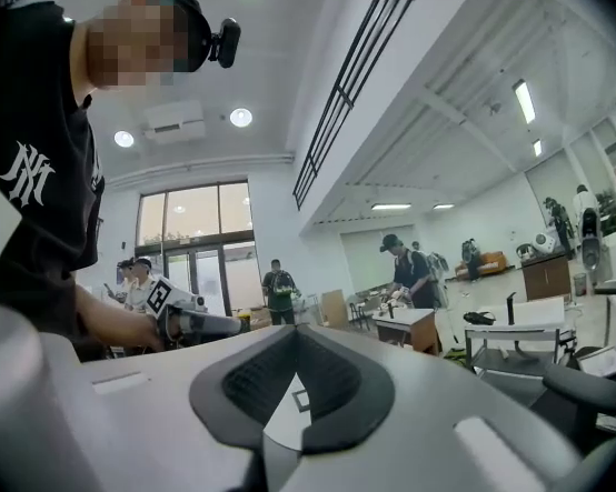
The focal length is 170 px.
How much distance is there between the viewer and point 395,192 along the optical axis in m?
3.596

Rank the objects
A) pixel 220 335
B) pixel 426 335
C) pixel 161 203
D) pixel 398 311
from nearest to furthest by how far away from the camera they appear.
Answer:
1. pixel 220 335
2. pixel 426 335
3. pixel 398 311
4. pixel 161 203

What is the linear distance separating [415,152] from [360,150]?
132.0 cm

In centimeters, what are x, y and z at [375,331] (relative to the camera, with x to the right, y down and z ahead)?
(143.0, 179.9, 323.3)

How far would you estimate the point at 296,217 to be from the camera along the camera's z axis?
4743mm

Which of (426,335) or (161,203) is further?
(161,203)

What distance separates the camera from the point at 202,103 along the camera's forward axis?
299.0 cm

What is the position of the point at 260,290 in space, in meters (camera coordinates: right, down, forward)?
(-1.230, 1.177, 4.223)

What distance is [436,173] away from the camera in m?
2.994

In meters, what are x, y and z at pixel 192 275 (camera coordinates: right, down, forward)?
(-3.008, 0.812, 3.811)

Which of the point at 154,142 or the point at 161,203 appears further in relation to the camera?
the point at 161,203

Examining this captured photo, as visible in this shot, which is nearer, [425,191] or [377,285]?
[425,191]

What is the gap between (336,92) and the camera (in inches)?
80.83

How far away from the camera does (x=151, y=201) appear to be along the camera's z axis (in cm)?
389.5

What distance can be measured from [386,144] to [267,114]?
3747 millimetres

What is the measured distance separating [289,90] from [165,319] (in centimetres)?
523.9

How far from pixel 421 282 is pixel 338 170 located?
6.000ft

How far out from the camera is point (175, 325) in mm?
227

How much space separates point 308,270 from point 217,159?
13.599 ft

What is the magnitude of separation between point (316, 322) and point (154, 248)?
4767 millimetres

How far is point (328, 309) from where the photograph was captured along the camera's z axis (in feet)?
13.972

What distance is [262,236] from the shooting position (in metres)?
4.415

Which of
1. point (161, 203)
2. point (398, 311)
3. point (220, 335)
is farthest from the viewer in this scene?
point (161, 203)
